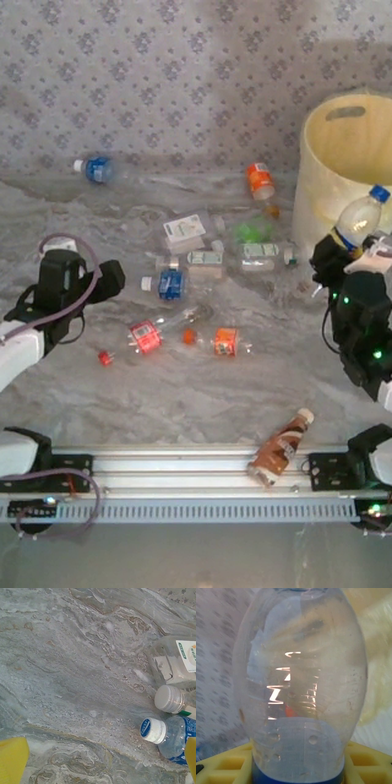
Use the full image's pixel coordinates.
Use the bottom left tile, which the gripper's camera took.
the blue-label bottle at (175, 737) offset from gripper (L/R) (centimetres; use signs: + is right):
8.8
axial distance tip to the blue-label bottle at (175, 737) (centimetres):
8.7
